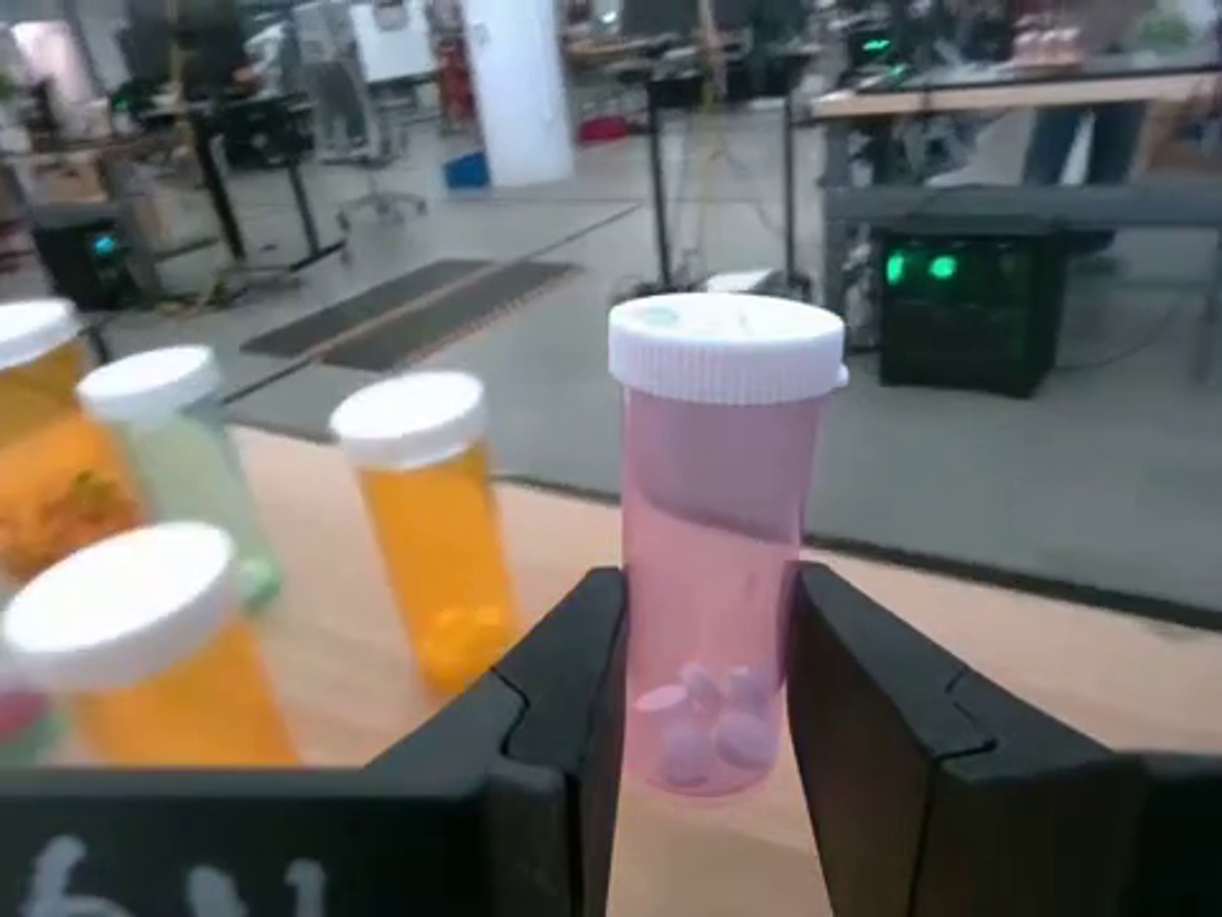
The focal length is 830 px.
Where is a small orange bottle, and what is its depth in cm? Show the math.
Pixel: (428, 520)
Opposite edges: (379, 552), (497, 510)
Span in pixels = √((497 - 379)² + (552 - 510)²) = 125 px
Real span ≈ 2.4 cm
Depth = focal length · real span / span in pixels = 830 · 2.4 / 125 = 15.9 cm
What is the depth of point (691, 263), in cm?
353.6
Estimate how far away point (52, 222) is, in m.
4.265
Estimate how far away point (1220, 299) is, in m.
2.405
